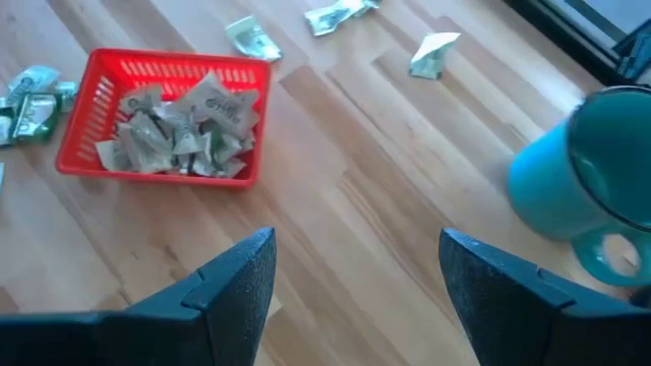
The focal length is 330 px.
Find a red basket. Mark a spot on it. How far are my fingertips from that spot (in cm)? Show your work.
Where the fingertips would meet: at (363, 240), depth ≈ 10.9 cm
Red basket: at (120, 69), depth ≈ 29.5 cm
Ahead = object depth - fingertip depth = 29.5 - 10.9 = 18.6 cm
Right of the fingertips ≈ -20.0 cm
Down from the fingertips ≈ -12.1 cm
Total distance = sqrt(ahead^2 + right^2 + down^2) = sqrt(18.6^2 + (-20.0)^2 + (-12.1)^2) = 29.9 cm
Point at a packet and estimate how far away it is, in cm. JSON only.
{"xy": [251, 41], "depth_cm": 35.7}
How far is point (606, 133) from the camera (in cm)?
28.2
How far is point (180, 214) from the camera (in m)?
0.301
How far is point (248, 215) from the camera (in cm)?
30.4
